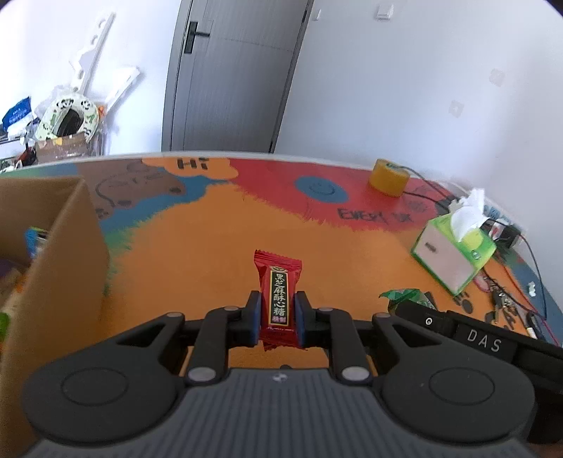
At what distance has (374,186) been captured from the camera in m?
0.50

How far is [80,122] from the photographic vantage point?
1079 mm

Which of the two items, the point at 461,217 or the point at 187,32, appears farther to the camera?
the point at 187,32

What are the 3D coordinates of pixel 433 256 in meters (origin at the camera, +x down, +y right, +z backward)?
(0.028, 0.206, -0.308)

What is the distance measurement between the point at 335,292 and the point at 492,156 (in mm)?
713

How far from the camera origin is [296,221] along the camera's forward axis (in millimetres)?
337

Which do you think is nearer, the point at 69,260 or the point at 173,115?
the point at 69,260

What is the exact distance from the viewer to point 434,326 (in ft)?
0.41

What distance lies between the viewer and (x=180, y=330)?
8.7 cm

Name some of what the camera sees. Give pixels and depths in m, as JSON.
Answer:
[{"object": "tabletop", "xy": [210, 254], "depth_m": 0.258}, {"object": "red candy packet", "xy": [277, 294], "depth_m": 0.142}]

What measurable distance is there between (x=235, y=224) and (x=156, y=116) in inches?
63.41

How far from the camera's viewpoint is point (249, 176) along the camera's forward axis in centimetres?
41.0

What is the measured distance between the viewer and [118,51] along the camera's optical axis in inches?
42.84

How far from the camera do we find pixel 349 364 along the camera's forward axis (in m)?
0.07

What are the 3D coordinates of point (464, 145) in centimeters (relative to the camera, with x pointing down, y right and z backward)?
(-28.7, 58.9, -64.7)

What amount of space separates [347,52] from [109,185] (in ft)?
4.32

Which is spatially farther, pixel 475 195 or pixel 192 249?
pixel 475 195

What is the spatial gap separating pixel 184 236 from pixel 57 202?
0.480 feet
